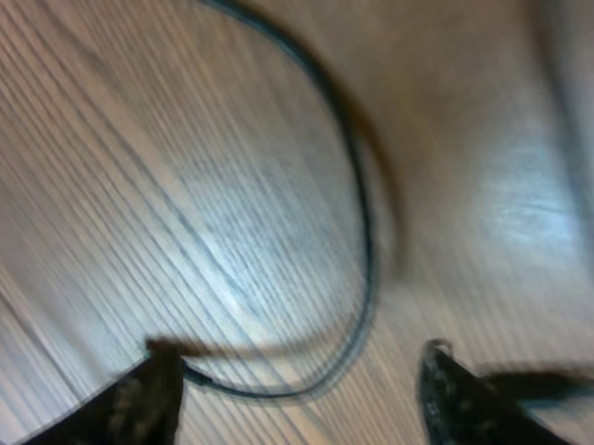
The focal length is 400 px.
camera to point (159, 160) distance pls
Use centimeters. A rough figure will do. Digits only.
16
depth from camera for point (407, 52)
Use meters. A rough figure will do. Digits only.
0.13
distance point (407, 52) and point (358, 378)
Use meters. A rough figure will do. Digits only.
0.13
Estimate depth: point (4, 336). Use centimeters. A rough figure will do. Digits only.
23
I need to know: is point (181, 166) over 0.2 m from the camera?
No.
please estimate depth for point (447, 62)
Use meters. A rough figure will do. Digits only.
0.12
